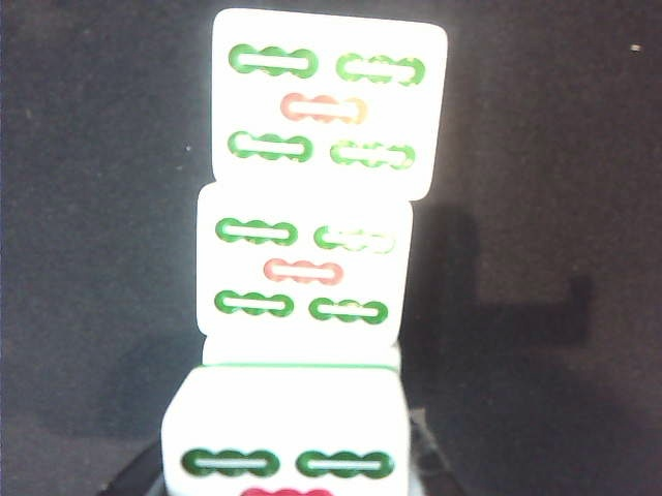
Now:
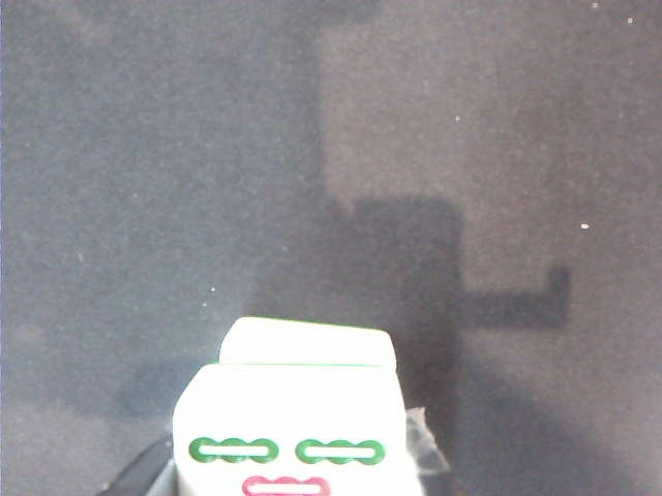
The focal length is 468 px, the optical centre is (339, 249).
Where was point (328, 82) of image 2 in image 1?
out of view
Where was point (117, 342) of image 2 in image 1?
[81, 218]
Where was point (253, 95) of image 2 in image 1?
out of view
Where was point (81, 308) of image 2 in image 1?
[35, 178]
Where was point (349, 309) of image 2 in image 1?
hidden
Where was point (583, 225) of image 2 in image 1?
[634, 46]
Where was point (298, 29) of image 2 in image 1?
out of view
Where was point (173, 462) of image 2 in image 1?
on the gripper
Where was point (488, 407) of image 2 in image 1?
[520, 279]
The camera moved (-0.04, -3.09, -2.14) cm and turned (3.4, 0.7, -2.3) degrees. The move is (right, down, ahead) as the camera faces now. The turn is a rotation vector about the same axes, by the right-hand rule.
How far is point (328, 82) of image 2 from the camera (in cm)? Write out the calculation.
Same point in image 1: out of view, so can't triangulate
Depth ≈ 12.8 cm
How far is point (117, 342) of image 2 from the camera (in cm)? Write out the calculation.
Same point in image 1: (81, 218)
Lens distortion: small
Corrected for the turn = (81, 218) rotated by (-3.4, -0.7, 2.3) degrees = (75, 235)
Parallax in y = 235 − 342 = -107 px
Pixels from centre = 235 − 249 = -14 px
Depth = (focal length × move down − pixels from centre × move ahead) / parallax = (468 × (-3.09) − (-14) × (-2.14)) / (-107) = (-1446.12 − 29.96) / (-107) = -1476.08 / (-107) = 13.8 cm
